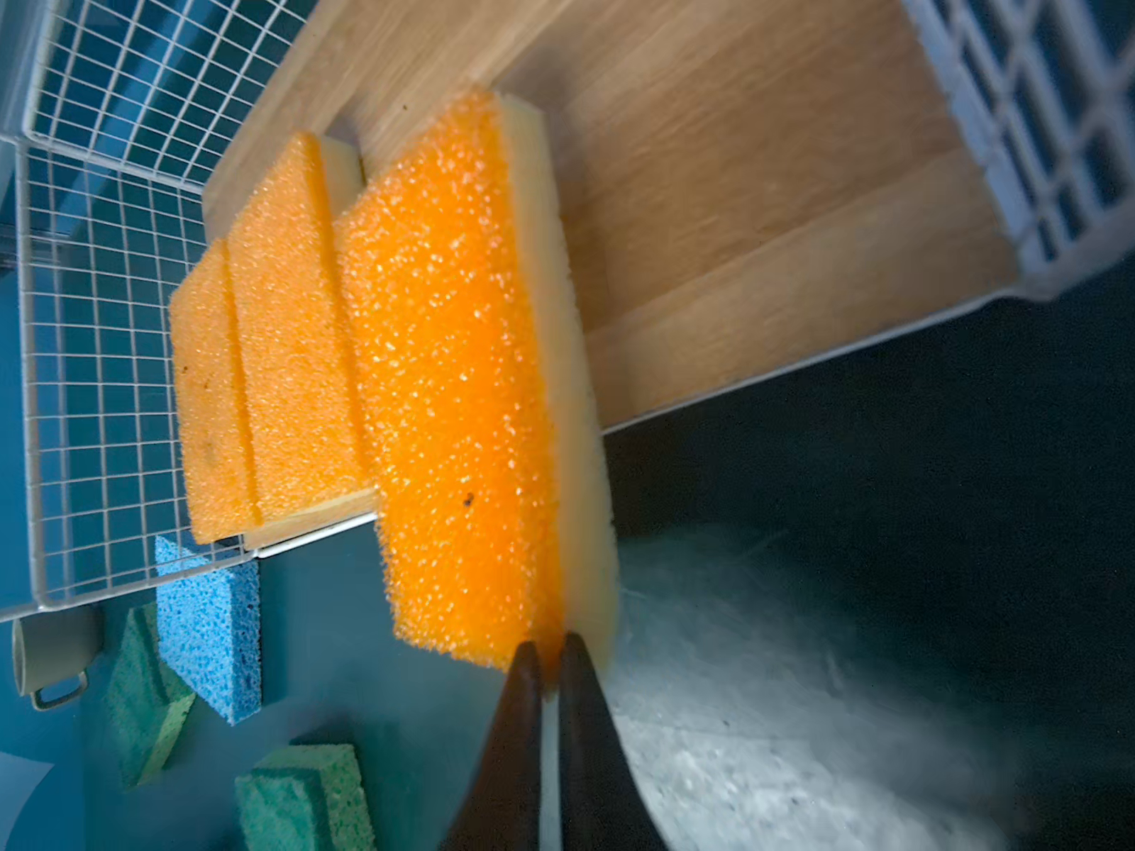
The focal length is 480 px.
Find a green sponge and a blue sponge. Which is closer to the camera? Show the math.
Green sponge: pixel (151, 698), depth: about 30.8 cm
Blue sponge: pixel (208, 607), depth: about 26.1 cm
Depths: 26.1 < 30.8
Closer to the camera: blue sponge
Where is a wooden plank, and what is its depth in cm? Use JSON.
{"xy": [780, 217], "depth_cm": 9.5}
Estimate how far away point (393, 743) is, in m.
0.18
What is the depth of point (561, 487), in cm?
9.9
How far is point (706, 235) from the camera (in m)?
0.10
